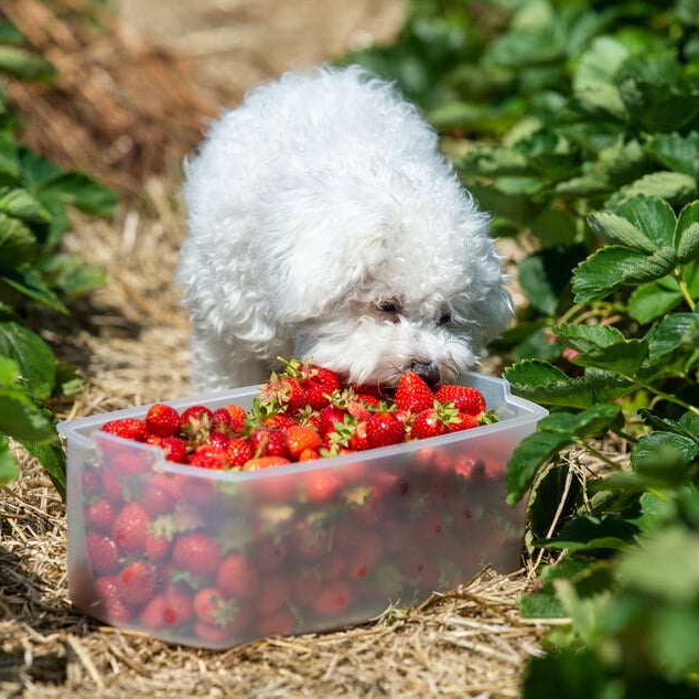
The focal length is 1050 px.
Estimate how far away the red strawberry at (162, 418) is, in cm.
240.2
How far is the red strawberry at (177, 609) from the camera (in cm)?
224.0
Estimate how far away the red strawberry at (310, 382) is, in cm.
266.0
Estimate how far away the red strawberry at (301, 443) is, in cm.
232.6
